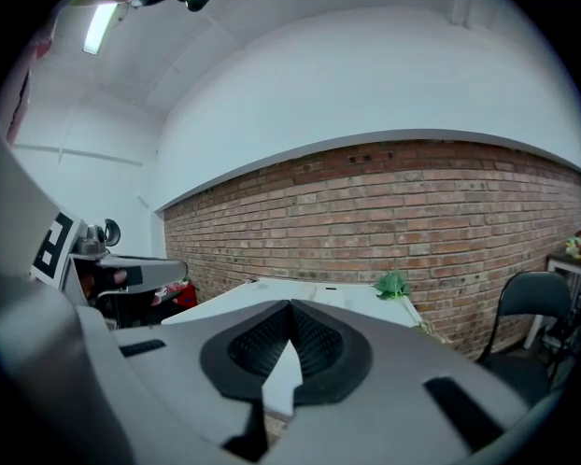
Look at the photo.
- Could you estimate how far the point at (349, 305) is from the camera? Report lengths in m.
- 0.465 metres
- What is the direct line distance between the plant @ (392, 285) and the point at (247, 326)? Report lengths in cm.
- 54.4 centimetres
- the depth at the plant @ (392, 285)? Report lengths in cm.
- 42.4 centimetres
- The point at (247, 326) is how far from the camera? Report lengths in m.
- 0.068 metres
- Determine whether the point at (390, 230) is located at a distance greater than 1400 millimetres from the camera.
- no
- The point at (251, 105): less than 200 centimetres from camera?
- yes
